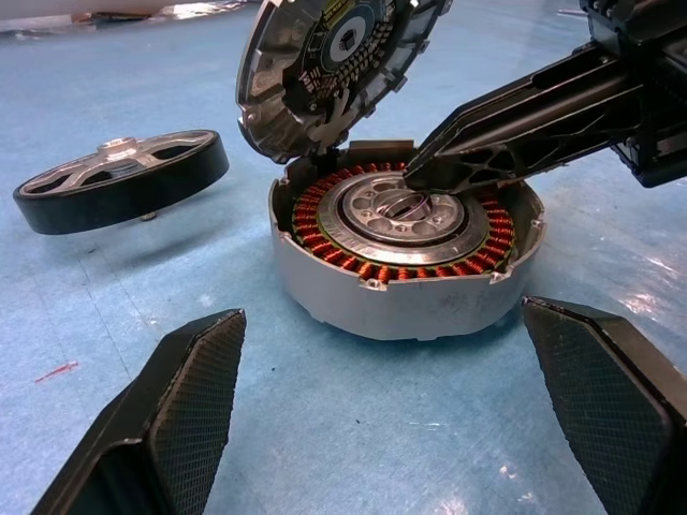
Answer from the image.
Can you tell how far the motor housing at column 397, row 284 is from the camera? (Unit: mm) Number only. 112
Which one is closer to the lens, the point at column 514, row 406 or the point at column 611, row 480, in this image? point at column 611, row 480
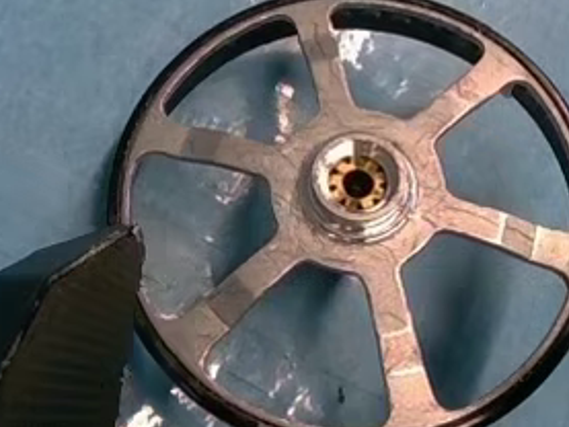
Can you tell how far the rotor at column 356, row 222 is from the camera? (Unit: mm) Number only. 127
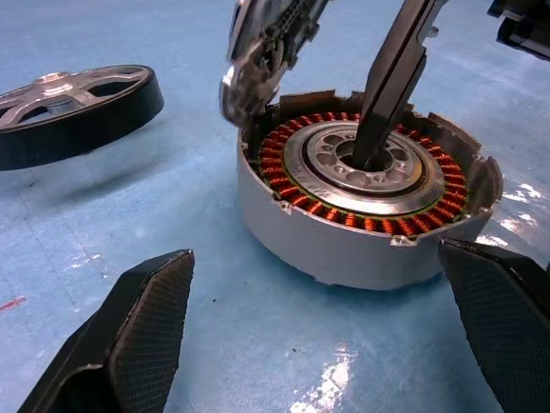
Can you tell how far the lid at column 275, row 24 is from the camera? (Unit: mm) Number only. 112
